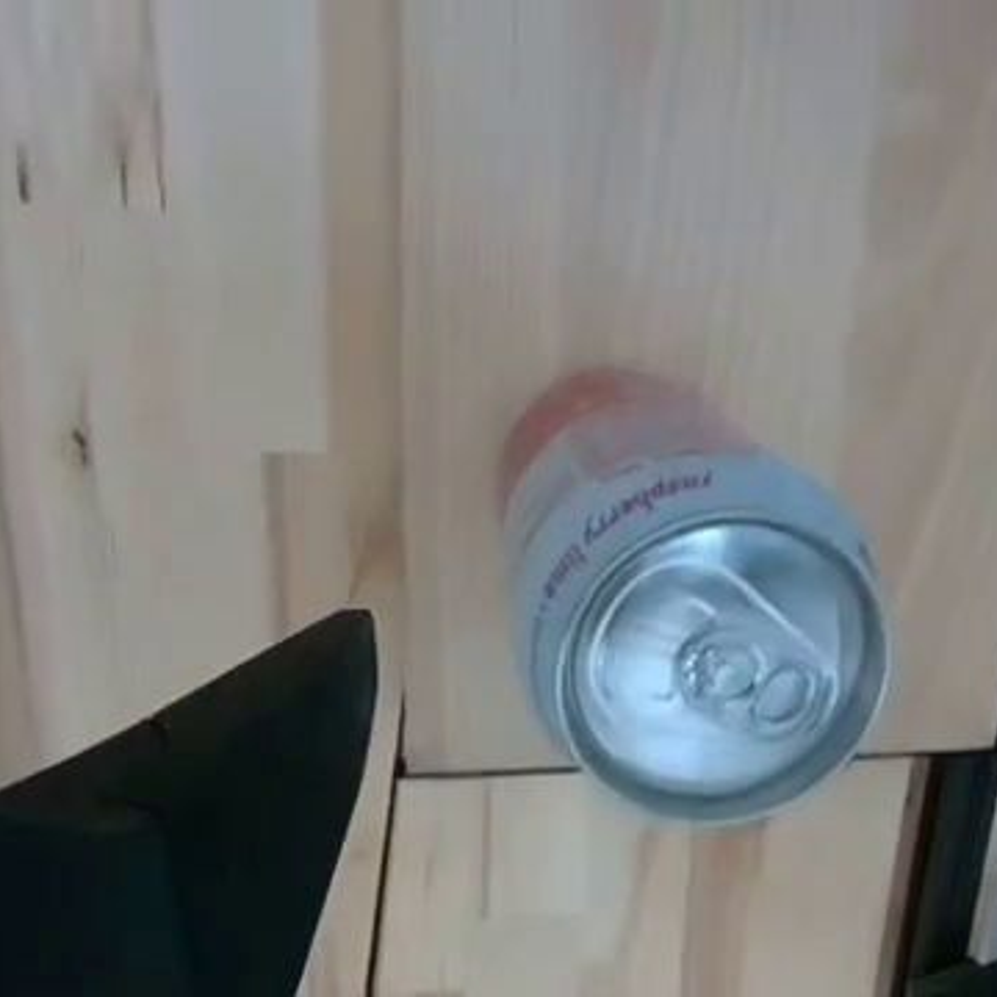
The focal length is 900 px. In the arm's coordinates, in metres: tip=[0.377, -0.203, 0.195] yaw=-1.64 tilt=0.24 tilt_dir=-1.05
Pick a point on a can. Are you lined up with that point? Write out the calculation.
Can: pixel (699, 618)
Going straight down, the gripper lands at: (627, 544)
Offset right in the picture ≈ 0.013 m
Offset up in the picture ≈ -0.014 m
Picture right, in the arm's axes = (cos(yaw), sin(yaw)) = (cos(-1.64), sin(-1.64)) = (-0.069, -0.998)
Picture up, in the arm's axes = (-sin(yaw), cos(yaw)) = (0.998, -0.069)
Move = offset right × picture right + offset up × picture up = 0.013 × (-0.069, -0.998) + (-0.014) × (0.998, -0.069) = (-0.015, -0.012) m
New position = tip + move = (0.377, -0.203) + (-0.015, -0.012) = (0.362, -0.215) m
Distance to move = √((-0.015)² + (-0.012)²) = 0.019 m
Lined up (within 0.02 m)? 0.019 < 0.02, so yes
